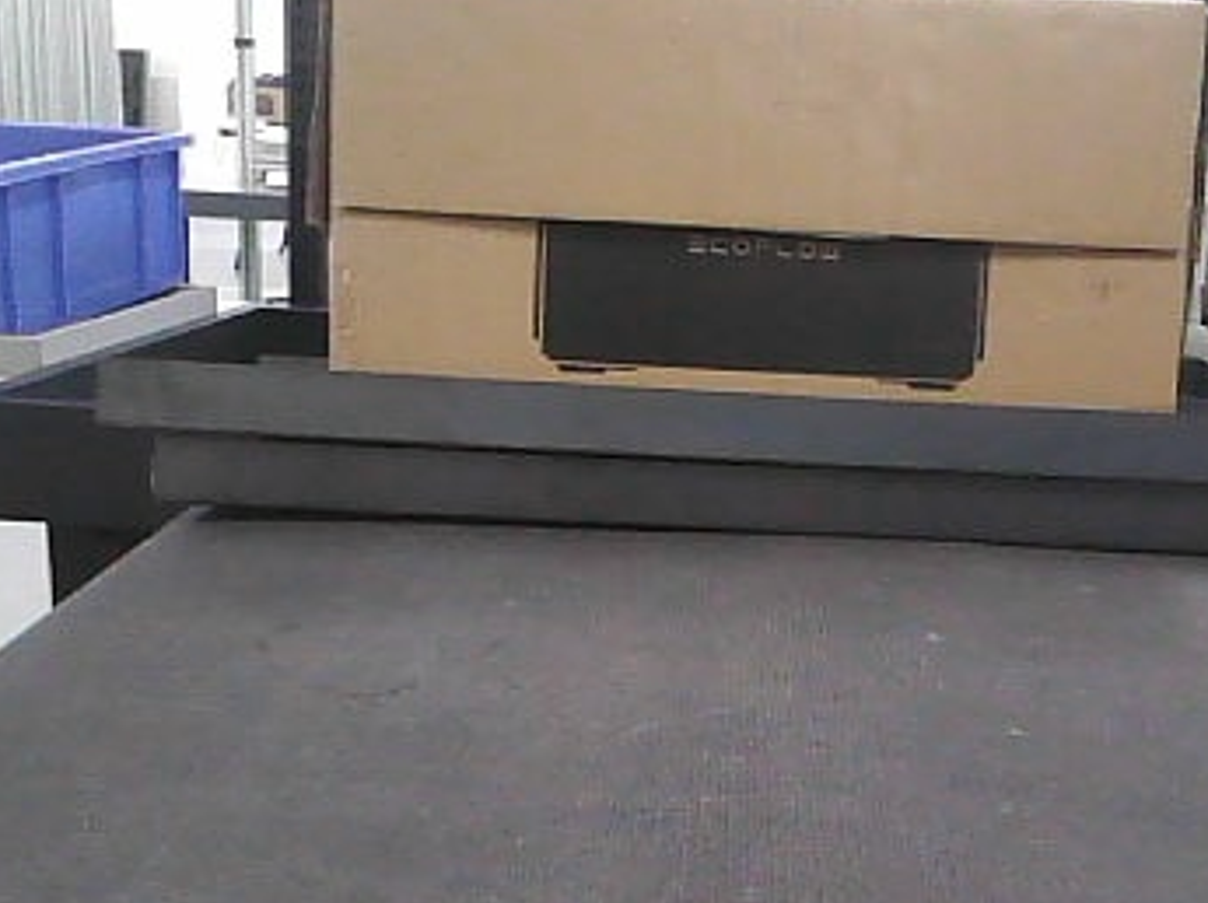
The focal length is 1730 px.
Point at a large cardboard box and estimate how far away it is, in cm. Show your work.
Pixel: (604, 176)
Edges: (331, 165), (1195, 209)
Apparent size = √((1195 − 331)² + (209 − 165)²) = 865 px
True size ≈ 45.0 cm
Depth = focal length × true size ÷ apparent size = 1730 × 45.0 ÷ 865 = 90.0 cm
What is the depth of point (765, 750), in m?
0.63
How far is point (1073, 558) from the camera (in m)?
0.90
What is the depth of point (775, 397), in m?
0.89
